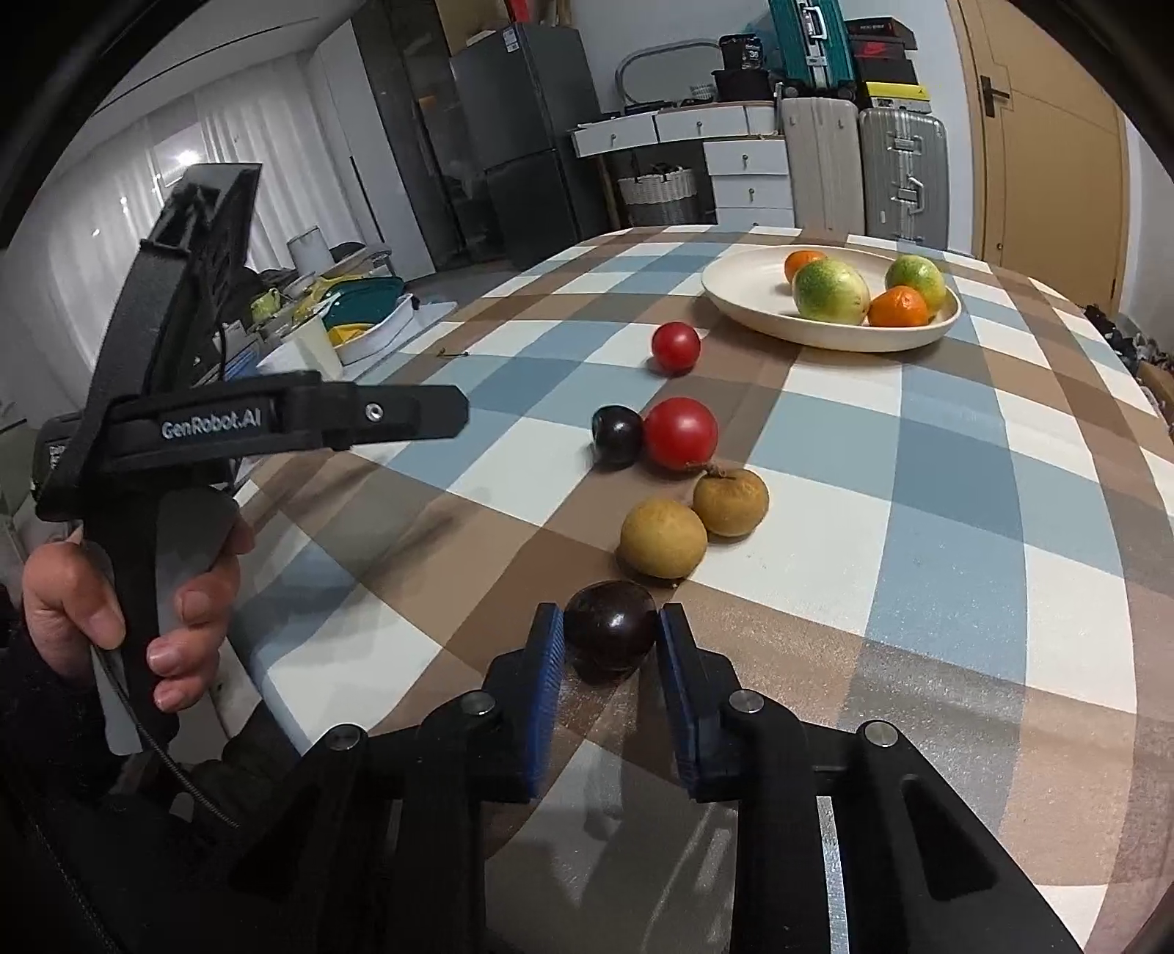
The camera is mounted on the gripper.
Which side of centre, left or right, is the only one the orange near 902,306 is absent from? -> left
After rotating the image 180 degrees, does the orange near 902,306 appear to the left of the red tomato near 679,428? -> yes
